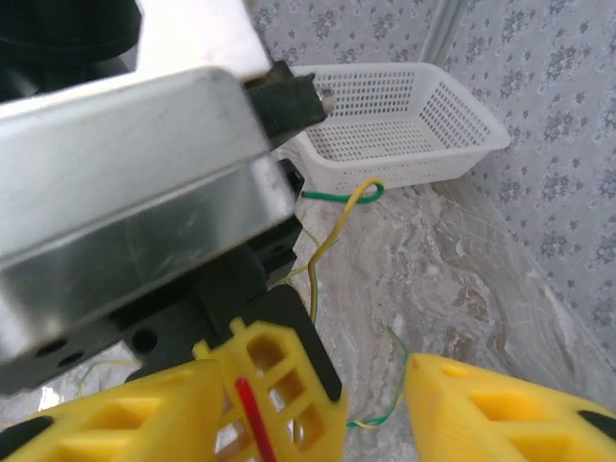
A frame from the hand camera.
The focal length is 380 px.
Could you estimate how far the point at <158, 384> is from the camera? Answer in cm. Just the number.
7.6
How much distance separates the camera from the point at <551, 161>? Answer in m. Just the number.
0.551
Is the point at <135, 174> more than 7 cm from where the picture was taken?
nope
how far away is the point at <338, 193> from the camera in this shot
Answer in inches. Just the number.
23.5
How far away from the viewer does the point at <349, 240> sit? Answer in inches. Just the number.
22.0
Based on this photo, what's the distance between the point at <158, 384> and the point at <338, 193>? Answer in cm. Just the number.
53.4
